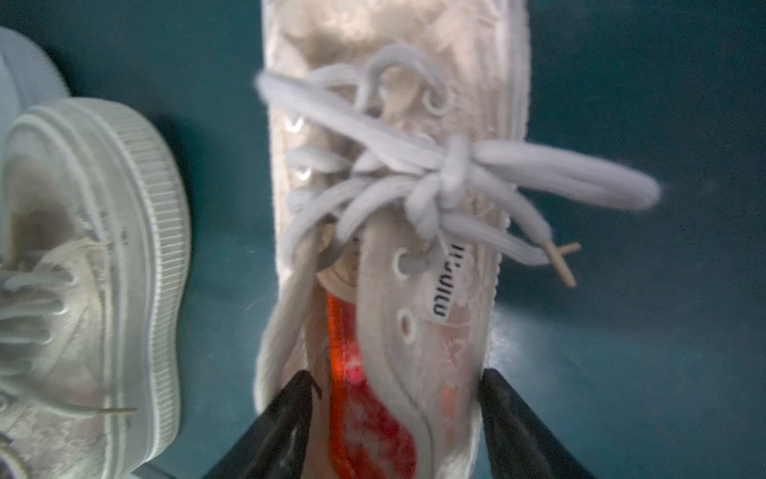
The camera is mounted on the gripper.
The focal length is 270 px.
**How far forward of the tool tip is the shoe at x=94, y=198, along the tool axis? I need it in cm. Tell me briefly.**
Something like 6.7 cm.

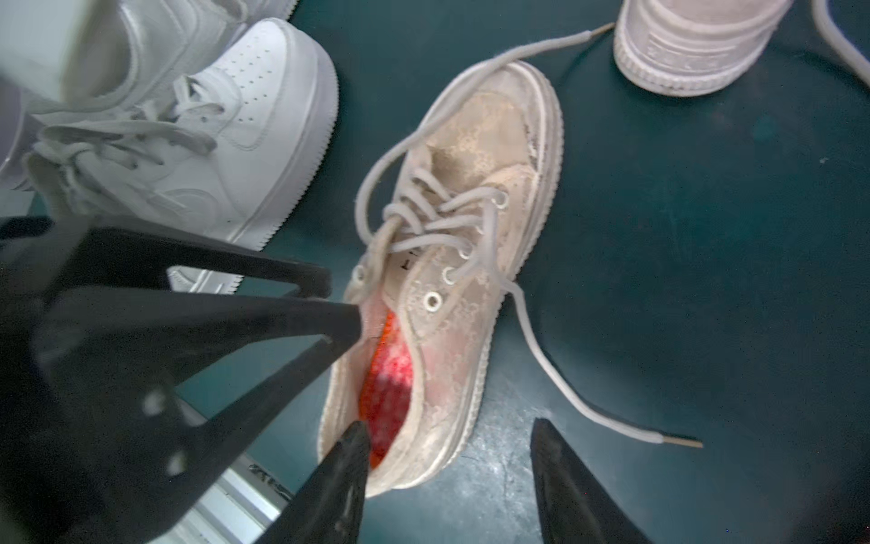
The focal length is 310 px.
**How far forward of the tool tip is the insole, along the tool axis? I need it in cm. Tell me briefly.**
Something like 6.1 cm.

